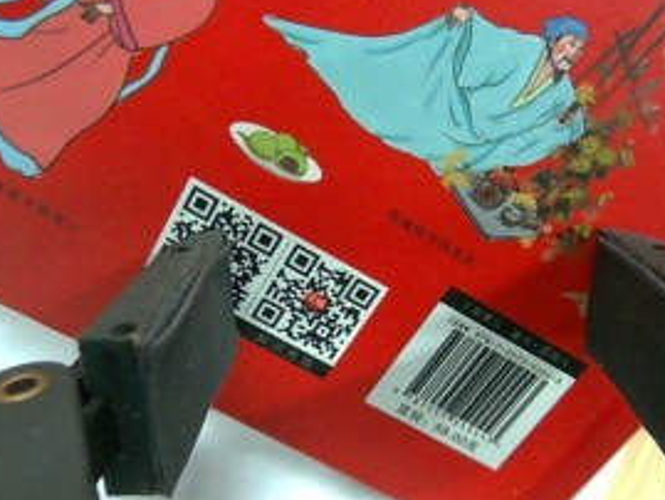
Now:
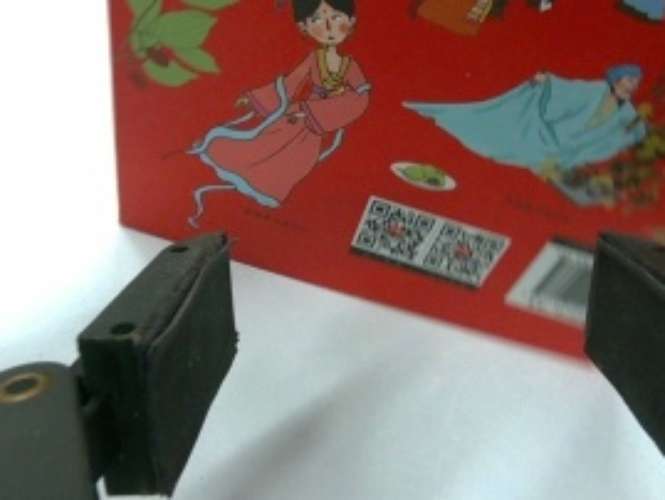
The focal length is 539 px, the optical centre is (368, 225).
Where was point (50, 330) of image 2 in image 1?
out of view
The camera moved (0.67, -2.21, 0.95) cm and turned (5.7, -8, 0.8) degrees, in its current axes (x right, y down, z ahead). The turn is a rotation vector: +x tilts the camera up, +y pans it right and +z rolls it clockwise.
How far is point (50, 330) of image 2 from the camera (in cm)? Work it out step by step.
Same point in image 1: out of view, so can't triangulate
Depth ≈ 13.9 cm
